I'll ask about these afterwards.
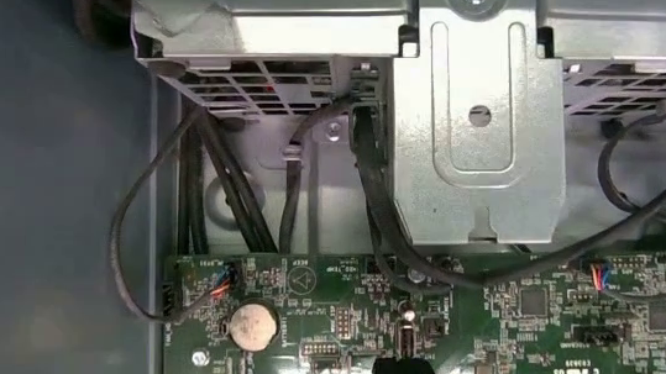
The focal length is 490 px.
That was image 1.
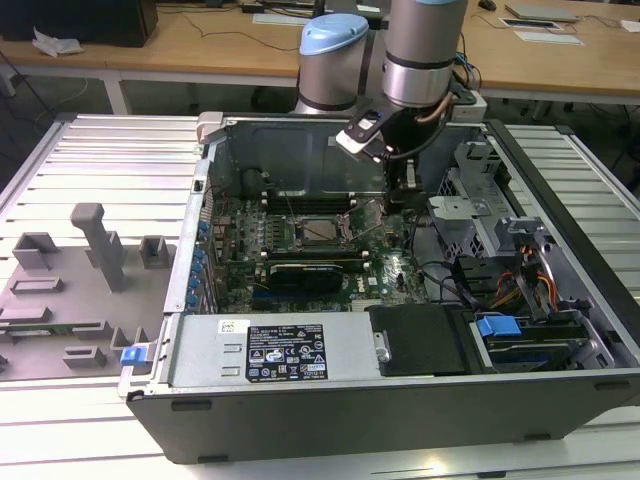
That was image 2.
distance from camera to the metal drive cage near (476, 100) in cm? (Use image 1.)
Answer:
It's roughly 13.7cm from the lens.
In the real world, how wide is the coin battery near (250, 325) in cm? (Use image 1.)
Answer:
I'd say 2.0cm.
